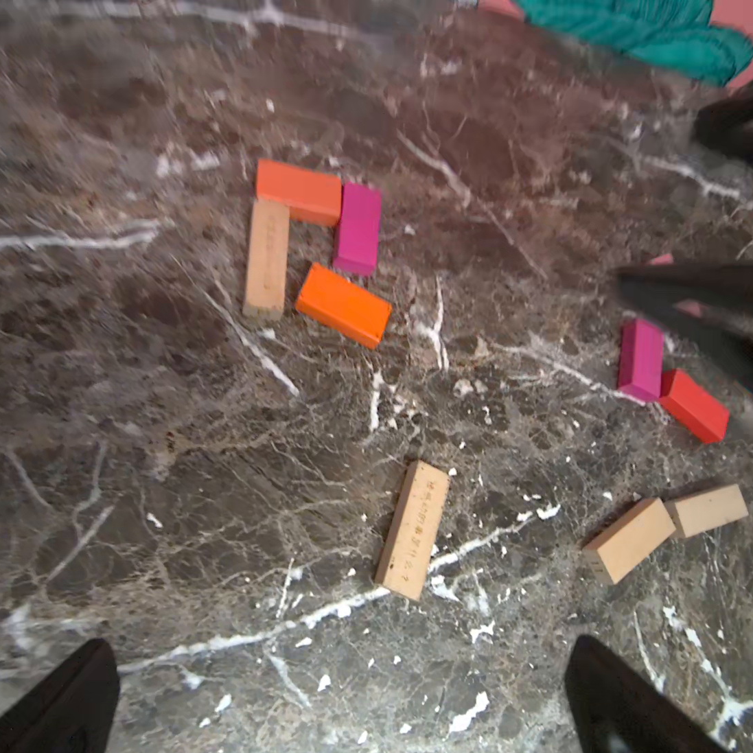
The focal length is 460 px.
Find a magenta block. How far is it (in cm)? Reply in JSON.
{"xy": [359, 215], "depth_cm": 32.8}
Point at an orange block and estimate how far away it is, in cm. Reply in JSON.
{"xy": [336, 301], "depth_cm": 30.6}
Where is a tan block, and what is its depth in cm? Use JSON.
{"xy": [405, 559], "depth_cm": 27.5}
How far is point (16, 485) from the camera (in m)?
0.238
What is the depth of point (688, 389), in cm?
38.6
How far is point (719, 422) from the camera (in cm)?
38.8
